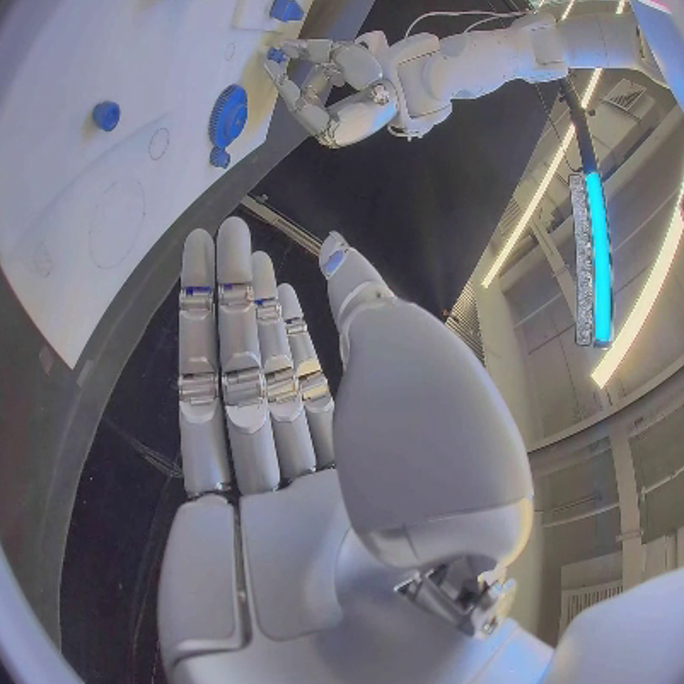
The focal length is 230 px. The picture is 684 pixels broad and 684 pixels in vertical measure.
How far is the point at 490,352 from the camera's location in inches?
68.75

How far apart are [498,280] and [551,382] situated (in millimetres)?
1257

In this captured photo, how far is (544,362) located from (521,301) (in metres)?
0.71

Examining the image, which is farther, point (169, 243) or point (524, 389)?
point (524, 389)

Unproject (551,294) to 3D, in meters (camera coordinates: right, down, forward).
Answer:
(2.434, -0.426, 1.969)

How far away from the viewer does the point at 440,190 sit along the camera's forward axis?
35.15 inches

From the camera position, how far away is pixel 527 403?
187.5 cm

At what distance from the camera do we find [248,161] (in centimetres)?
33.1

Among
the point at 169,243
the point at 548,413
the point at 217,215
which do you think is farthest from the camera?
the point at 548,413

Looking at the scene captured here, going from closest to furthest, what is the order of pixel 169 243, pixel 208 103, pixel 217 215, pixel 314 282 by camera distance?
pixel 208 103
pixel 169 243
pixel 217 215
pixel 314 282

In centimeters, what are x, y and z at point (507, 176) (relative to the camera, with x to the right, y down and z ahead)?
(78.1, -63.1, 80.7)

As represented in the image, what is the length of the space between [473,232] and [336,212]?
693 mm

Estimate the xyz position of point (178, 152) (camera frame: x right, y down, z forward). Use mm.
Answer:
(-158, -140, 159)

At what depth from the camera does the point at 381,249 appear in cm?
109.0

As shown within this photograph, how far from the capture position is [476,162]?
31.39 inches

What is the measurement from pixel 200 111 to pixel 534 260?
10.782 feet

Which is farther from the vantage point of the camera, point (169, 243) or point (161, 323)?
point (161, 323)

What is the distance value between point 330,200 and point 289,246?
251 mm

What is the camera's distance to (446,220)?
979 millimetres

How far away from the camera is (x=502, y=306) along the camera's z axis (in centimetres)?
226.2

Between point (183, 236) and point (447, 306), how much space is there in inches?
52.00

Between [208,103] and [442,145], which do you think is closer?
[208,103]

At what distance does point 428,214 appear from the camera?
3.182 feet
